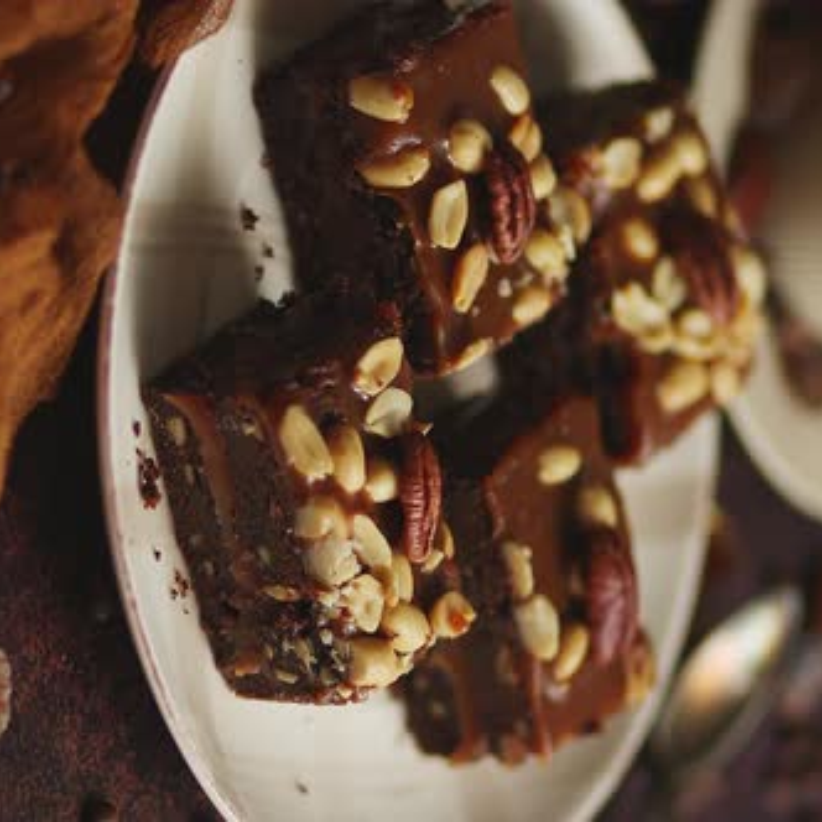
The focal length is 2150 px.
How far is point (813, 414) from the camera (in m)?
0.463
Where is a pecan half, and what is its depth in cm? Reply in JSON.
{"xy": [610, 595], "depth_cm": 38.3}
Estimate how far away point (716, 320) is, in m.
0.400
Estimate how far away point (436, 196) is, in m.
0.351
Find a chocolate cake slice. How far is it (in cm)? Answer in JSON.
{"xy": [308, 503], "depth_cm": 33.3}
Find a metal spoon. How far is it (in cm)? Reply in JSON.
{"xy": [726, 689], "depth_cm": 45.8}
